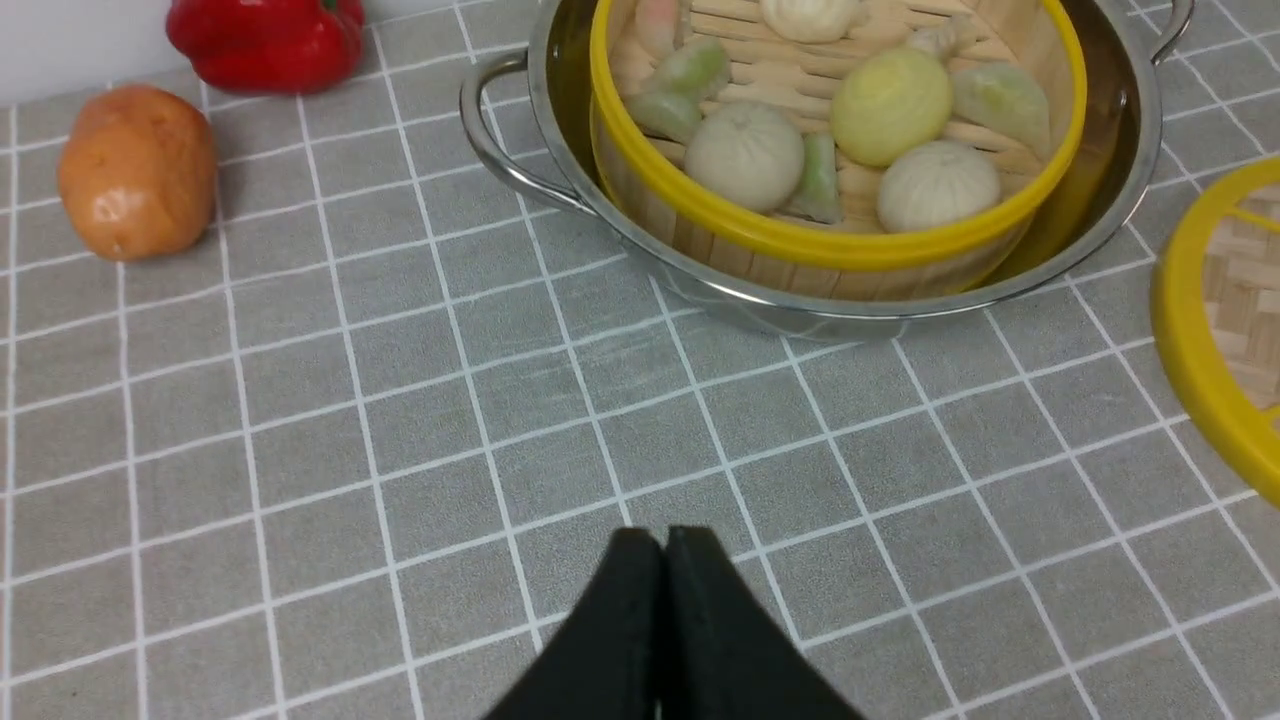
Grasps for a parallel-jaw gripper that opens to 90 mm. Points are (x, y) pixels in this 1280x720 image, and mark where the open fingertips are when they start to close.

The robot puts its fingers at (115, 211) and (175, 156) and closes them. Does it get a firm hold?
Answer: No

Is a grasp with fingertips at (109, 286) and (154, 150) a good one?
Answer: No

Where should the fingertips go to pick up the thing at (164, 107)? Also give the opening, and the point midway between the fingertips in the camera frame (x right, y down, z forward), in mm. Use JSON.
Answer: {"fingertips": [[69, 250], [215, 122]], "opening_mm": 90, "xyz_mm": [-228, -86, 415]}

